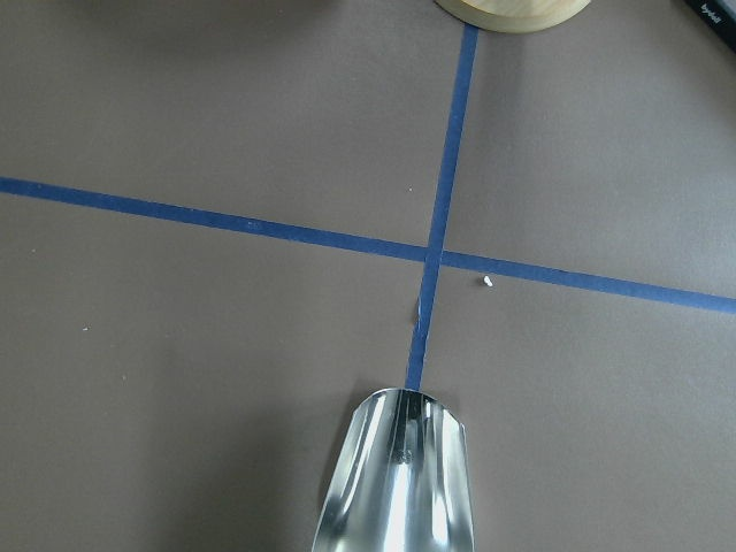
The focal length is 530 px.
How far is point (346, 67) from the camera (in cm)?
35.3
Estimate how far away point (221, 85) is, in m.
0.349
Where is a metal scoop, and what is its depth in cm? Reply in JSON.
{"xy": [399, 489], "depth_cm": 32.4}
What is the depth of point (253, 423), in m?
0.344
